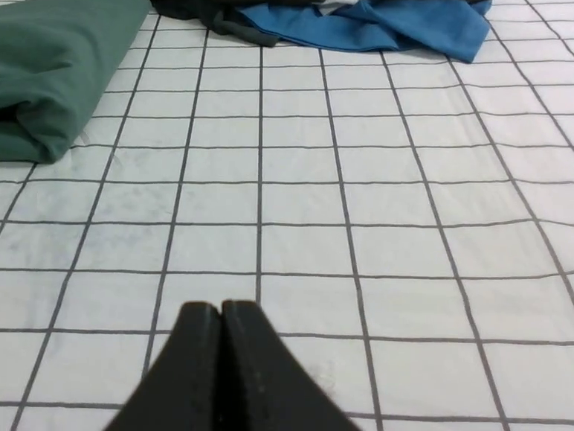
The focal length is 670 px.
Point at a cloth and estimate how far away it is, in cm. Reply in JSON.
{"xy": [394, 24], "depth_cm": 54.4}
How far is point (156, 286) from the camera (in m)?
0.335
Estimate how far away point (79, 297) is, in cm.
33.2
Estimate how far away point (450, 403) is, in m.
0.270
